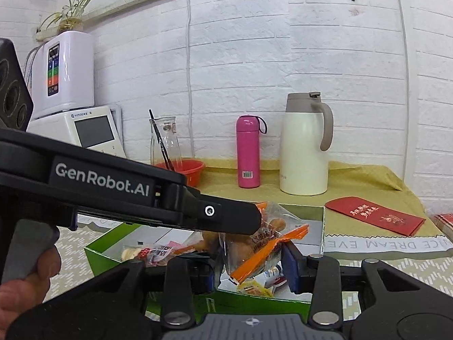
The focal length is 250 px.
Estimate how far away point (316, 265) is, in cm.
9.2
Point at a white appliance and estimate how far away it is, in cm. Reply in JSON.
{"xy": [307, 121], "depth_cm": 60.0}
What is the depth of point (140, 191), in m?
0.075
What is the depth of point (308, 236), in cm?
39.2
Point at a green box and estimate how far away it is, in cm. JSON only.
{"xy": [227, 302], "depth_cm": 20.8}
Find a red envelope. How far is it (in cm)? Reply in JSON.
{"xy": [391, 219], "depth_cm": 46.2}
